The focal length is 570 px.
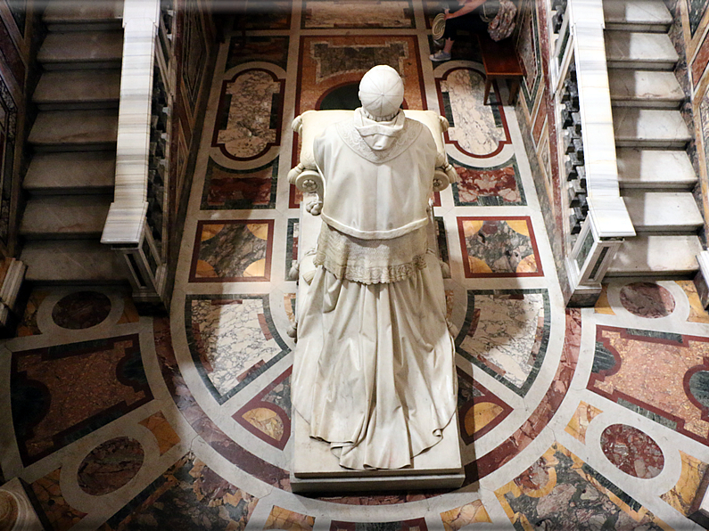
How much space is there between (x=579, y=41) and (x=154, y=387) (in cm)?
408

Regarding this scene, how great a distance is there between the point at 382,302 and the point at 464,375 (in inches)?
50.5

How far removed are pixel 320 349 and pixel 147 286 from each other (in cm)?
146

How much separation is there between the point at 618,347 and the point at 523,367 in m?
0.76

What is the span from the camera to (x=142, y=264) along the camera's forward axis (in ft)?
13.3

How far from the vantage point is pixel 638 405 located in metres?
3.98

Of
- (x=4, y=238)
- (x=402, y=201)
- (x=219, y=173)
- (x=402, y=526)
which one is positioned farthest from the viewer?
(x=219, y=173)

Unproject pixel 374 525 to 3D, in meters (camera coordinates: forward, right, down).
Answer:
(3.46, 0.12, 1.56)

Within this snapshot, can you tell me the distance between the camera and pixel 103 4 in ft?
16.2

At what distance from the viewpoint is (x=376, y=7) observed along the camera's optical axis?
278 inches

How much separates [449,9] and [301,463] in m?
5.18

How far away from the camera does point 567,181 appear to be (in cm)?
452

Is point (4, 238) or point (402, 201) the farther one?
point (4, 238)

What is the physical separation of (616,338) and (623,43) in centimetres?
260

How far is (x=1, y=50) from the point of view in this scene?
4.27 meters

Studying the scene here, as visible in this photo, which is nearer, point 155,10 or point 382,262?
point 382,262

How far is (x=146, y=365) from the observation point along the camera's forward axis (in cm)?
418

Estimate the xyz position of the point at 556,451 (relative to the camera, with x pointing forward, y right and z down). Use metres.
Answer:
(3.78, 1.34, 1.23)

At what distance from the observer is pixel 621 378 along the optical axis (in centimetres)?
412

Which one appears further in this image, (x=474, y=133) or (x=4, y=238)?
(x=474, y=133)

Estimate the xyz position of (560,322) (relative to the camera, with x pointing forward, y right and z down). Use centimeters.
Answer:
(445, 161, 44)

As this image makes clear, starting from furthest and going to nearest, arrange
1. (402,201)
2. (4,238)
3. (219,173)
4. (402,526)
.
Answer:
(219,173), (4,238), (402,526), (402,201)

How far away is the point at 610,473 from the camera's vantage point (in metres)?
3.67
